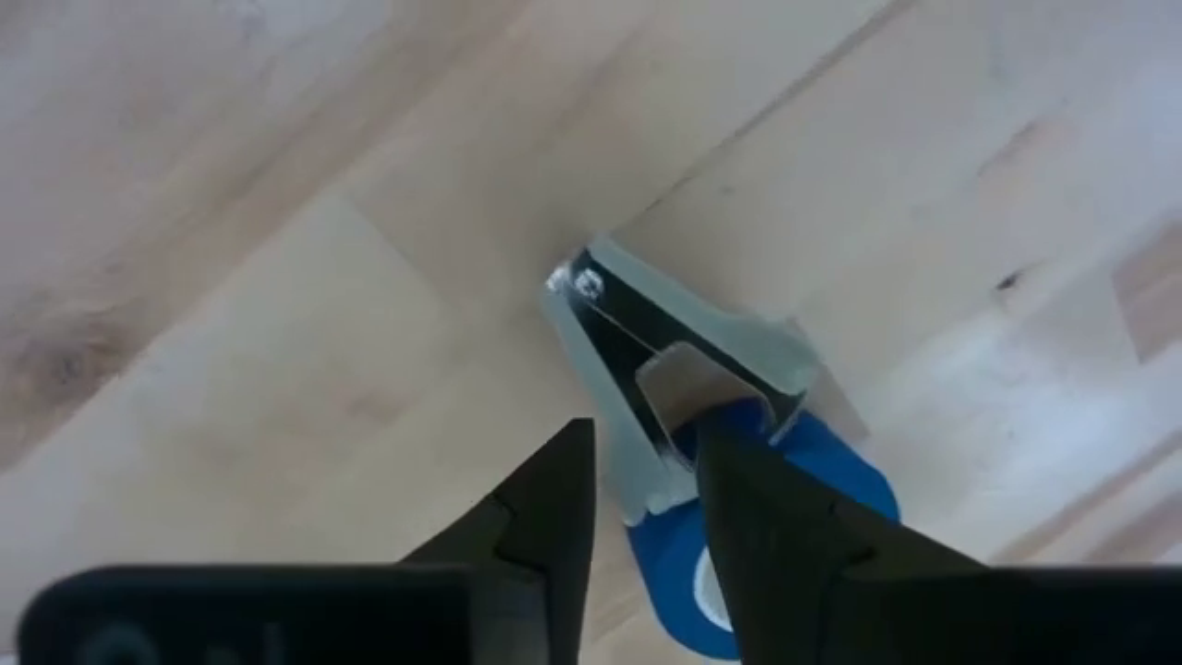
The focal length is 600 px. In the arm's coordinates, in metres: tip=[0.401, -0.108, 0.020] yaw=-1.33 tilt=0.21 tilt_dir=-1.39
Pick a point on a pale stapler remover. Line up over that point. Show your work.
Pale stapler remover: at (667, 381)
Where the gripper would land: (631, 410)
Gap right in the image ≈ 0.013 m
Gap up in the image ≈ -0.001 m
Image right, in the arm's axes = (cos(yaw), sin(yaw)) = (cos(-1.33), sin(-1.33)) = (0.238, -0.971)
Image up, in the arm's axes = (-sin(yaw), cos(yaw)) = (0.971, 0.238)
Move = gap right · image right + gap up · image up = 0.013 · (0.238, -0.971) + (-0.001) · (0.971, 0.238) = (0.002, -0.013) m
New position = tip + move = (0.401, -0.108) + (0.002, -0.013) = (0.403, -0.121) m
Length of the move = √(0.002² + (-0.013)²) = 0.013 m
Lined up to begin with (within 0.02 m)? 0.013 < 0.02, so yes
